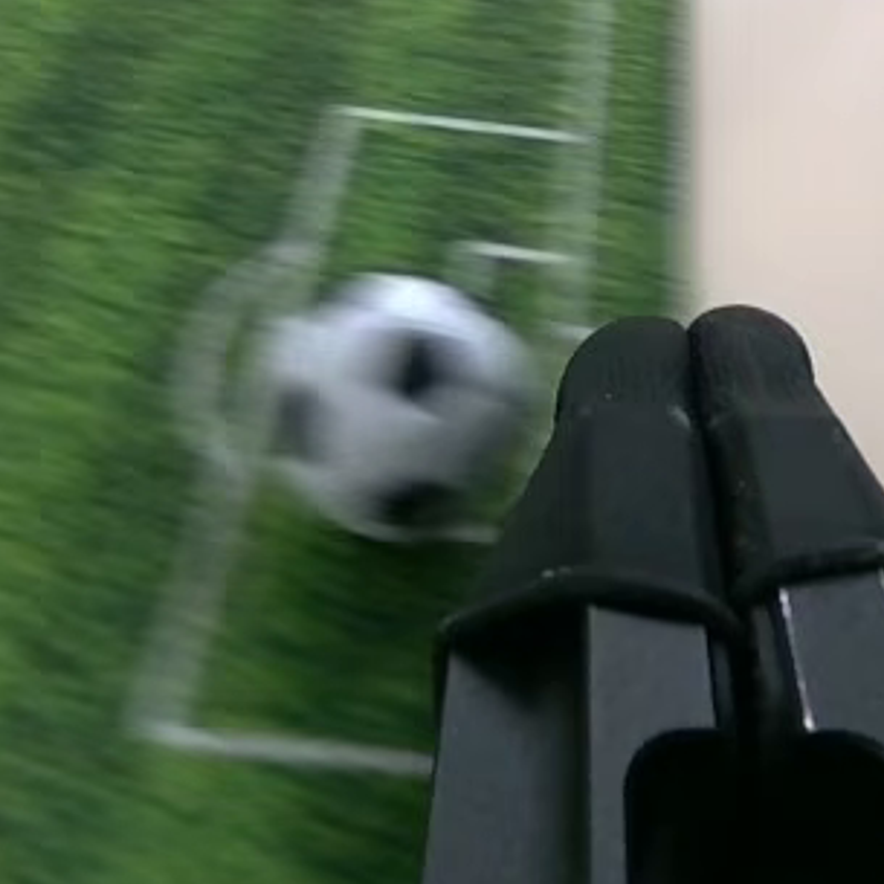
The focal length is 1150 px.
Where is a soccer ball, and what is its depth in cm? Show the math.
Location: (401, 384)
Endpoints: (307, 499), (463, 294)
Span in pixels = √((463 - 307)² + (499 - 294)²) = 258 px
Real span ≈ 2.4 cm
Distance = focal length × real span / span in pixels = 1150 × 2.4 / 258 = 10.7 cm
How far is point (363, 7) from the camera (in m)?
0.163
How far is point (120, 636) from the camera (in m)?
0.102
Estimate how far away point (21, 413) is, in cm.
11.6
